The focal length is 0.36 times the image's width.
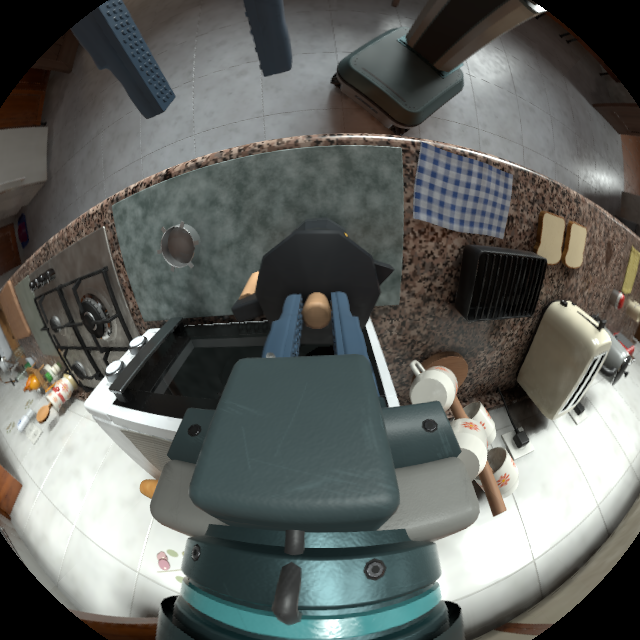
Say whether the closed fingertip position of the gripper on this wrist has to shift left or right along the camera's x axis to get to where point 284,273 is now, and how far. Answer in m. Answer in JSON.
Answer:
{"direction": "left", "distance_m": 0.024}

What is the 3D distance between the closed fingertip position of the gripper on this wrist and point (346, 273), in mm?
32

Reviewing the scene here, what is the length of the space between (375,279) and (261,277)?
9.2 cm

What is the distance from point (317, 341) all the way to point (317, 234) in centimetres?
9.5

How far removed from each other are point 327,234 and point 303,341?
9.7 centimetres

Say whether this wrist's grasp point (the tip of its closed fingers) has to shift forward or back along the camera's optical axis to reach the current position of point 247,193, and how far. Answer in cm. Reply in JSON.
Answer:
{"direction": "forward", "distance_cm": 13.0}

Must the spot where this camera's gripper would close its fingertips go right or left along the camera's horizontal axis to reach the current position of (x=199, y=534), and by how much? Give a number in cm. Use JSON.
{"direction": "left", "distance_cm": 2.5}

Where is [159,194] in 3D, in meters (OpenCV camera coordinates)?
(-0.272, -0.213, 0.285)

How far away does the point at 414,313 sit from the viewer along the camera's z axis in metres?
0.40

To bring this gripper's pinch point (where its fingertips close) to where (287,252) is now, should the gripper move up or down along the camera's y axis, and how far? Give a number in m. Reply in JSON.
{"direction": "up", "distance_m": 0.039}

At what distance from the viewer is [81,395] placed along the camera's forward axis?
56.1 centimetres

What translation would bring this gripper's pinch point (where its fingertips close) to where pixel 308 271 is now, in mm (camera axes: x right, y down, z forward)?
(-6, -24, -1)

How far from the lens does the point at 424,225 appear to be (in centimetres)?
32.2

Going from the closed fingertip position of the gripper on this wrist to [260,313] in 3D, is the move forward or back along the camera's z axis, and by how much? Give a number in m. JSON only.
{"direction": "forward", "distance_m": 0.039}

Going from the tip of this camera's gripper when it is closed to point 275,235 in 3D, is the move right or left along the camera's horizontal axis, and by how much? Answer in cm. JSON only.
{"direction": "left", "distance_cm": 6.5}

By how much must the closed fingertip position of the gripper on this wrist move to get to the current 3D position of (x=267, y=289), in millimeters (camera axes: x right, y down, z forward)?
(-40, -13, 14)

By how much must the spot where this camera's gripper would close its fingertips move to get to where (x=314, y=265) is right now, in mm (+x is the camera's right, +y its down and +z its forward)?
(-2, -28, -1)

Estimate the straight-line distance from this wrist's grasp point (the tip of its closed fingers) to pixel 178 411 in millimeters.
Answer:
206

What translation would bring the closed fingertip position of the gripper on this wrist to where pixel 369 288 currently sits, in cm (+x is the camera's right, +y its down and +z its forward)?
(4.2, -1.3, 1.3)

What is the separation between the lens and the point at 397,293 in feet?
1.24
